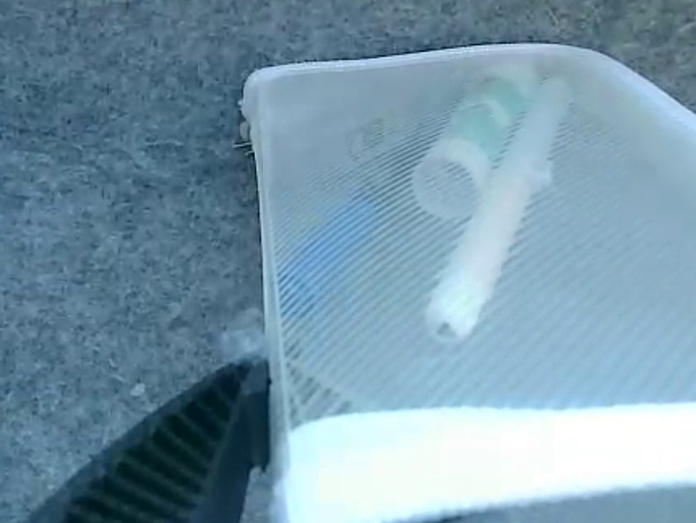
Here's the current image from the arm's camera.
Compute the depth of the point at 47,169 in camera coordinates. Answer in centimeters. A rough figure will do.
~34 cm
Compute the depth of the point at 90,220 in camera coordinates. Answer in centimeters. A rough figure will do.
~34 cm
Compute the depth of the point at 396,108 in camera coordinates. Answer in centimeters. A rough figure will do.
~31 cm
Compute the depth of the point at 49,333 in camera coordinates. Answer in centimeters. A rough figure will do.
~33 cm
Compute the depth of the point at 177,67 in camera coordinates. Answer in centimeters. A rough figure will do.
~35 cm
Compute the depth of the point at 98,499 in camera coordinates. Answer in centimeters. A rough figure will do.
~9 cm
